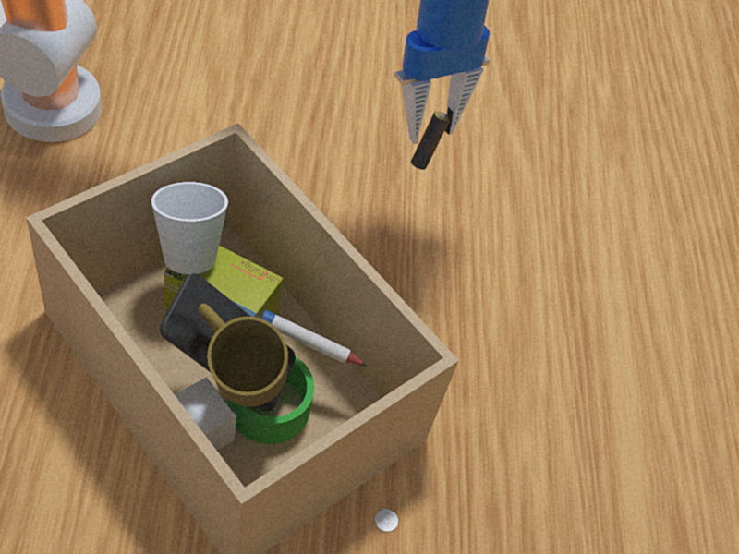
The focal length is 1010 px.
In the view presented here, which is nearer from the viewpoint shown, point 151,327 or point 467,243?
point 151,327

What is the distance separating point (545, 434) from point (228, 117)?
23.81 inches

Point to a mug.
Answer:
[246,357]

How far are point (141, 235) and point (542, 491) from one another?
21.12 inches

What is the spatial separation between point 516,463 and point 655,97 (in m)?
0.688

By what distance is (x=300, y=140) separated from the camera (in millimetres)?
1376

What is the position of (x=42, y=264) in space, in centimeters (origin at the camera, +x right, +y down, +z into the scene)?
(-34.5, -1.3, 106.2)

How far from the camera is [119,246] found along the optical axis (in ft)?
3.752

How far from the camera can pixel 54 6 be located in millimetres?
1187

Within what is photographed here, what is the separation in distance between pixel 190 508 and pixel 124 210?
32.8cm

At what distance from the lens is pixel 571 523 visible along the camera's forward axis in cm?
109.7

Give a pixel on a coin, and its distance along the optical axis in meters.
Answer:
[386,520], 1.066 meters

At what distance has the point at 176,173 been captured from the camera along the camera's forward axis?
111.7 cm

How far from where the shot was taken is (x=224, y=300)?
1047mm

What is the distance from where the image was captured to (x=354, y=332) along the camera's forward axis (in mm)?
1128

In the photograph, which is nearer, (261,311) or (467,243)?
(261,311)

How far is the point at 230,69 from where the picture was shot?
1.439 metres

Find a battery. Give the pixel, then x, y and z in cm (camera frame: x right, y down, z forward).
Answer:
(430, 140), at (7.0, -15.8, 117.1)

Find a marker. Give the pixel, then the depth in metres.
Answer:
(311, 339), 1.073 metres

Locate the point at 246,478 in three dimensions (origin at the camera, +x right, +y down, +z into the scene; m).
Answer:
(-0.131, 0.214, 1.070)

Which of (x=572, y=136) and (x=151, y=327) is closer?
(x=151, y=327)
